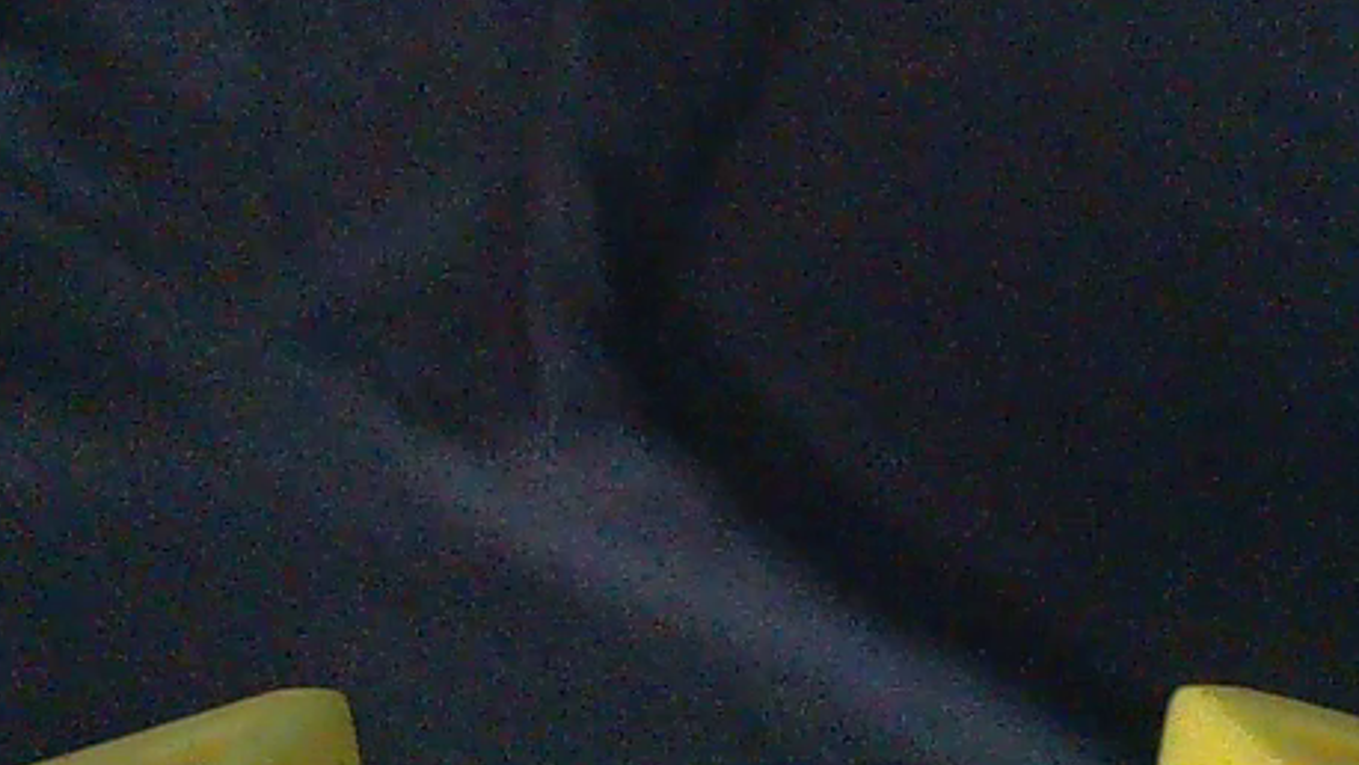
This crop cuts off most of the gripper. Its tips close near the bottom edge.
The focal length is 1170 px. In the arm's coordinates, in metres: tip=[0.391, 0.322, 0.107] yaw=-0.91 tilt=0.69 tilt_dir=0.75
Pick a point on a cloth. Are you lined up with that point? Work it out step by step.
Cloth: pixel (678, 573)
Going straight down, the gripper lands at: (796, 672)
Error right in the image ≈ -0.019 m
Error up in the image ≈ 0.015 m
Image right, in the arm's axes = (cos(yaw), sin(yaw)) = (cos(-0.91), sin(-0.91)) = (0.614, -0.790)
Image up, in the arm's axes = (-sin(yaw), cos(yaw)) = (0.790, 0.614)
Move = error right × image right + error up × image up = -0.019 × (0.614, -0.790) + 0.015 × (0.790, 0.614) = (0.000, 0.024) m
New position = tip + move = (0.391, 0.322) + (0.000, 0.024) = (0.391, 0.346) m
Distance to move = √(0.000² + 0.024²) = 0.024 m
Lined up (within 0.02 m)? 0.024 ≥ 0.02, so no
